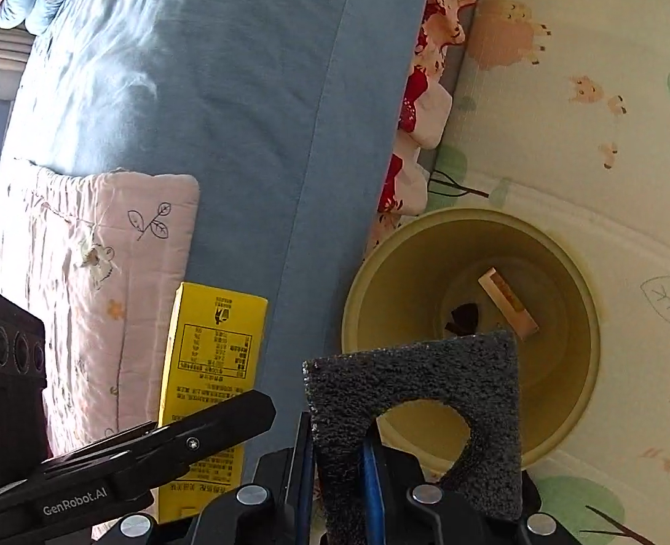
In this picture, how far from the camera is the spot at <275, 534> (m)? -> 0.063
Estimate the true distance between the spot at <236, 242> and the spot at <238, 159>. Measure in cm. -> 7.3
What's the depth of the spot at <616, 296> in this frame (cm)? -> 47.1
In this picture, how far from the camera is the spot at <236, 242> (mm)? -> 319
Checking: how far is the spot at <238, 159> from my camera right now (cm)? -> 29.3
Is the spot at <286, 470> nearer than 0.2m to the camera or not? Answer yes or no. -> yes
